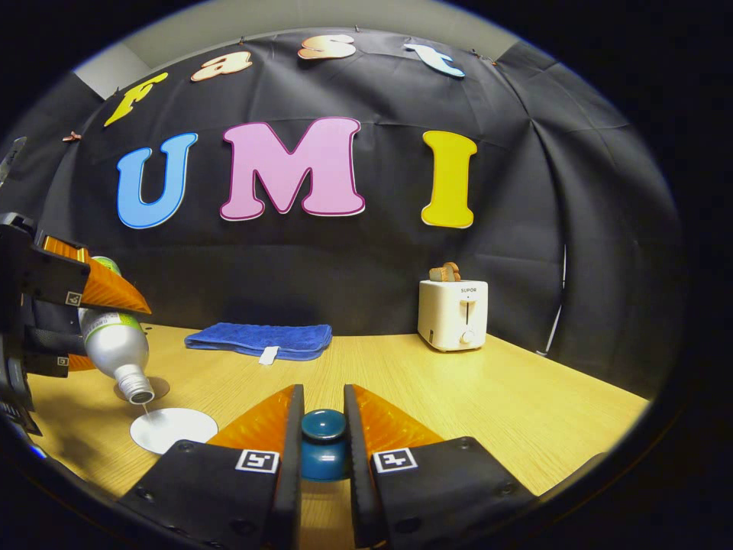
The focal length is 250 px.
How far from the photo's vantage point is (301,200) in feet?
1.952

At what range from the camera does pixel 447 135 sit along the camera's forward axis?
1.864 feet

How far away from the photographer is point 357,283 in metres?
0.670

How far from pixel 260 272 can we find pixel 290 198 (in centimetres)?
24.1

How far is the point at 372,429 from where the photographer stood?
0.291ft

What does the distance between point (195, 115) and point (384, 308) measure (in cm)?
92.1

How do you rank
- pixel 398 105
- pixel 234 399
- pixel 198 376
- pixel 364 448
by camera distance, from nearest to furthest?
1. pixel 364 448
2. pixel 234 399
3. pixel 198 376
4. pixel 398 105

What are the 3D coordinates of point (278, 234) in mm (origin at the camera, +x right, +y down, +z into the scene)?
(-229, -122, 607)

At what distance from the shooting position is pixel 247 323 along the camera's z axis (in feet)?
2.152

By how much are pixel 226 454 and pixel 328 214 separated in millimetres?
617

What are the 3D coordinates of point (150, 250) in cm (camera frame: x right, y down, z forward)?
(-65.8, -9.7, 53.8)

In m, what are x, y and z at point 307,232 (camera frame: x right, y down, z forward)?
(-0.152, -0.127, 0.618)

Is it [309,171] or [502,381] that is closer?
[502,381]

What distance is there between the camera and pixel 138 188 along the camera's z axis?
46.9 cm

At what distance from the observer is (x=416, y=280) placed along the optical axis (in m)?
0.692

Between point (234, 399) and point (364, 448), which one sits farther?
point (234, 399)

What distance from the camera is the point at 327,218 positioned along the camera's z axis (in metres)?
0.616

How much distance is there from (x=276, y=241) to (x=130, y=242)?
529 mm

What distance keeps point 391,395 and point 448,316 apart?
24.5 centimetres

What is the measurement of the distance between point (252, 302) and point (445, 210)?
2.038 ft

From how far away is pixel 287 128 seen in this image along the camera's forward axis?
0.536 m

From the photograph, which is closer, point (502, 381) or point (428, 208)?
point (502, 381)

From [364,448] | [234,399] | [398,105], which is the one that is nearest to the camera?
[364,448]
